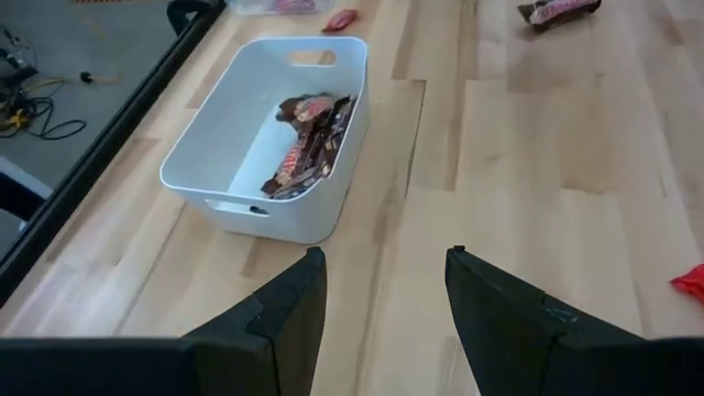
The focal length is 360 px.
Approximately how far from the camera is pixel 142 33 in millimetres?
2393

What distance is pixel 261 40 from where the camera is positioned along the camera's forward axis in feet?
1.209

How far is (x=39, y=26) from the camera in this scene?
8.950 feet

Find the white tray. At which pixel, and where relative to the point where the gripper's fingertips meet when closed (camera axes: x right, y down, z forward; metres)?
(220, 176), offset (-0.144, -0.044, 0.244)

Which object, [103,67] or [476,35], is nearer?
[476,35]

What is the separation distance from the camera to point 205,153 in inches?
13.02

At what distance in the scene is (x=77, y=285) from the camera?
0.336 m

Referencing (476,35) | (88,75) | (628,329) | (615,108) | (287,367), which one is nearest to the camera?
(287,367)

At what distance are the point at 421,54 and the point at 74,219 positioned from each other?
44.2 cm

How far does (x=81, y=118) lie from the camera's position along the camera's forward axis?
197.7 centimetres

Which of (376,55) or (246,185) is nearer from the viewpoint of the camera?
(246,185)

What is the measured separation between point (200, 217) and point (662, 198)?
16.23 inches

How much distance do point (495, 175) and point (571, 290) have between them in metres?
0.116

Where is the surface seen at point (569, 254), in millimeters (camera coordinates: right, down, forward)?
(167, 42, 276)

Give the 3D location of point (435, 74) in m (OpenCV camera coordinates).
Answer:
(0.094, -0.149, 0.417)

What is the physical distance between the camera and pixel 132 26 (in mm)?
2468

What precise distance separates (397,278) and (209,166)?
20.3 cm

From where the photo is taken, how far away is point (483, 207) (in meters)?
0.311
